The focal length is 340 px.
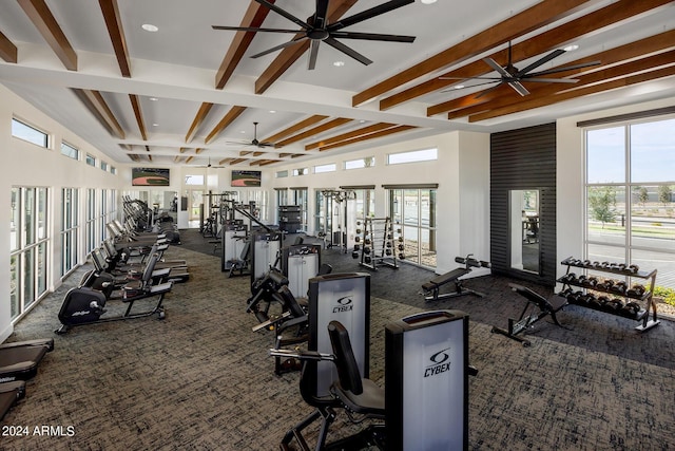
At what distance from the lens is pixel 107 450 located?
7.86 feet

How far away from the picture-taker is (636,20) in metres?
3.19

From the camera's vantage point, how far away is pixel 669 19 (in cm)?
329

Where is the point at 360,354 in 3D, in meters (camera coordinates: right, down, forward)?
(0.20, 1.11, 2.96)

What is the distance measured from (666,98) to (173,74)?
6.94 meters

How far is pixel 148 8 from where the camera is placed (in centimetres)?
313

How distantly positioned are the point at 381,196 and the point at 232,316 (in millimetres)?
5976

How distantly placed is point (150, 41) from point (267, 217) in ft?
48.4

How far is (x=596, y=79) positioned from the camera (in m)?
4.49

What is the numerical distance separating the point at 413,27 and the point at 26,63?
4.19m

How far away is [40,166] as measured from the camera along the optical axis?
548cm

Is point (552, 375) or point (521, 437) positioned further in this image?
point (552, 375)

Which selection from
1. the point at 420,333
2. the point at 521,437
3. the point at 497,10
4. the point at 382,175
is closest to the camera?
the point at 420,333

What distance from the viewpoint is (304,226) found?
1541 centimetres

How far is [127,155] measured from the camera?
1264 centimetres

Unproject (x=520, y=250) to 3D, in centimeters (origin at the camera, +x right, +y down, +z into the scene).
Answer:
(411, 57, 770)

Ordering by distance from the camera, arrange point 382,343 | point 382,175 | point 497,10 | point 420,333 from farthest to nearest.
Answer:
point 382,175 > point 382,343 > point 497,10 > point 420,333

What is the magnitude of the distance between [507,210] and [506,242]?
0.70 metres

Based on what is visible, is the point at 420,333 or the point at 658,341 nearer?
the point at 420,333

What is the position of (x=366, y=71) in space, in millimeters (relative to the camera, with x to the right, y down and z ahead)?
(394, -2092, 4664)

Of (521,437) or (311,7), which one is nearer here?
(521,437)

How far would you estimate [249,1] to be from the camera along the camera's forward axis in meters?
3.04

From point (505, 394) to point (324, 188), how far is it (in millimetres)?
10706
